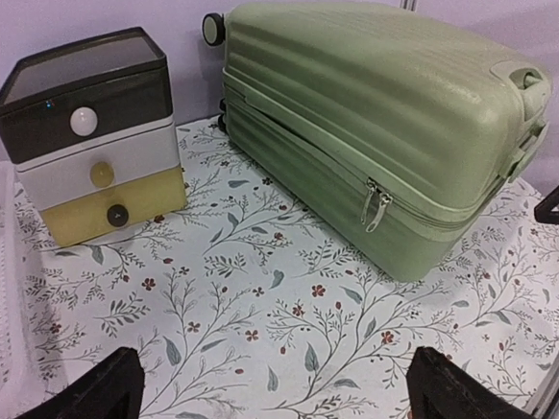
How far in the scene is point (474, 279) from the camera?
38.7 cm

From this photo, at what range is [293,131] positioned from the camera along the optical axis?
0.392 m

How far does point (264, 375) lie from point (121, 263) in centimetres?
22.1

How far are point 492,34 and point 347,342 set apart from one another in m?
0.708

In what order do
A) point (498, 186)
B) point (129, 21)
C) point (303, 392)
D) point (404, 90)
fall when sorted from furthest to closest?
point (129, 21) > point (498, 186) > point (303, 392) > point (404, 90)

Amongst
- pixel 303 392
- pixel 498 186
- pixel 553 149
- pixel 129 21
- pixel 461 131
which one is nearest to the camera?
pixel 461 131

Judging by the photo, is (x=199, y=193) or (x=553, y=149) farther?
(x=553, y=149)

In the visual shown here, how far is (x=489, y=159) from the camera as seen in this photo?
23.3 centimetres

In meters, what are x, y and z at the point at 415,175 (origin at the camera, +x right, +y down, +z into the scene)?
(0.121, -0.030, 0.275)

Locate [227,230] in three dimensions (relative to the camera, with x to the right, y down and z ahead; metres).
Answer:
(-0.069, 0.028, 0.426)

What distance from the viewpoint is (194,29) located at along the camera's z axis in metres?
0.496

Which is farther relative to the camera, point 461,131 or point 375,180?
point 375,180

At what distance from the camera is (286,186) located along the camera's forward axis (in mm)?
477

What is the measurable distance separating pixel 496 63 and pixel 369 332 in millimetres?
337

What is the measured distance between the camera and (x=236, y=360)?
0.303 m

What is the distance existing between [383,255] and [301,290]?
0.102 m

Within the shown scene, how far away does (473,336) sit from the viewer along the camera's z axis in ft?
1.070

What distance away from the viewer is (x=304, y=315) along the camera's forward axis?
0.344 m

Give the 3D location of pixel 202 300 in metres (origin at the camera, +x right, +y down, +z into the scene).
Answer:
(-0.086, 0.102, 0.349)

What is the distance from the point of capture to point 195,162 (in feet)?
1.720

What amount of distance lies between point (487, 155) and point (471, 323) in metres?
0.224

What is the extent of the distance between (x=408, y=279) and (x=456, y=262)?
109mm

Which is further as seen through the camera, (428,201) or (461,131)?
(428,201)
